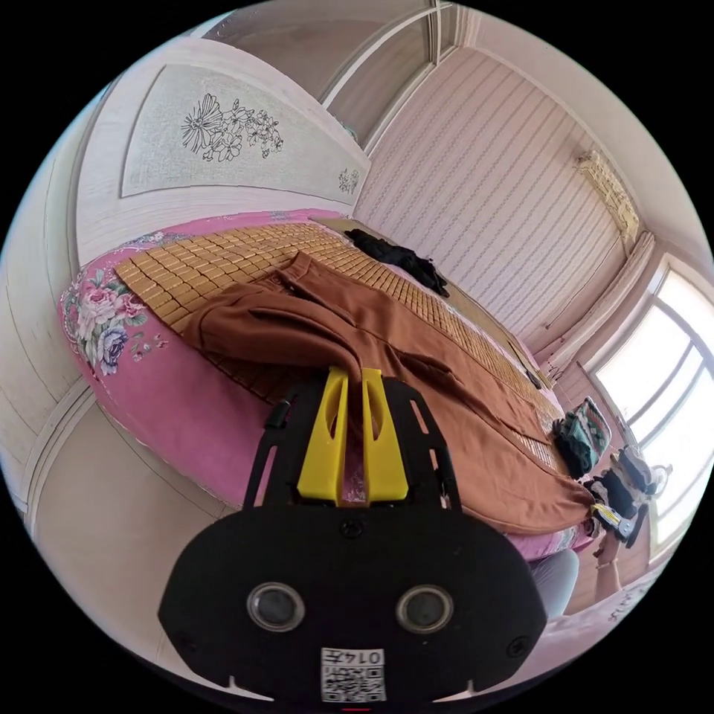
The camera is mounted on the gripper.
For the point at x=241, y=216 versus the point at x=479, y=210, the deeper object is the point at x=479, y=210.
Between the point at x=484, y=471 and the point at x=416, y=219, the one lying at greater depth is the point at x=416, y=219.
The point at x=311, y=489 lies at roughly 6.0 cm from the camera.
